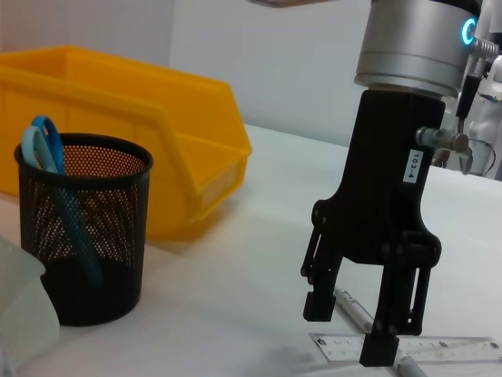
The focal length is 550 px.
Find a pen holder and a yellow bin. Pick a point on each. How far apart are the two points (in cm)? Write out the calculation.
Pen holder: pixel (102, 195), depth ≈ 32.4 cm
Yellow bin: pixel (182, 115), depth ≈ 55.2 cm
Gap across the image ≈ 9.2 cm
Depth gap = 55.2 − 32.4 = 22.8 cm
Distance = √(gap across the image² + depth gap²) = √(9.2² + 22.8²) = 24.6 cm
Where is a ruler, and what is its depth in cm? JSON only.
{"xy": [338, 347], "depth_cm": 38.0}
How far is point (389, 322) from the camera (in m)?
0.292
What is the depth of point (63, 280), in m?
0.342
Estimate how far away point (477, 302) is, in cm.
46.7
